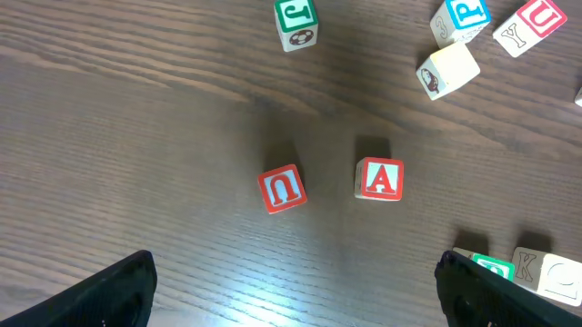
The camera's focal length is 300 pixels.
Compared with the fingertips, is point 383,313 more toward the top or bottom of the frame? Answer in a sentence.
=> Point 383,313 is closer to the bottom edge than the fingertips.
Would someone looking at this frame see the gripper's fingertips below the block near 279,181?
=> Yes.
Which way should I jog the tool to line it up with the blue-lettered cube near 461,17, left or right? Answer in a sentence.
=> The side of the gripper that the blue-lettered cube near 461,17 is on is the right.
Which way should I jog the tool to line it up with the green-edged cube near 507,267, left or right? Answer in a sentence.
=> The side of the gripper that the green-edged cube near 507,267 is on is the right.
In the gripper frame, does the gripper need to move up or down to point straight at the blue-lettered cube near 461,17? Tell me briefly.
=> Move up.
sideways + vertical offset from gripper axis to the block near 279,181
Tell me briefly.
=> Shift 0.9 cm left and 3.5 cm down.
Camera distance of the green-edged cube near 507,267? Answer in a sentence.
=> The z-distance from the camera to the green-edged cube near 507,267 is 20.8 cm.
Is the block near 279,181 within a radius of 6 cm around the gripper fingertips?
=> no
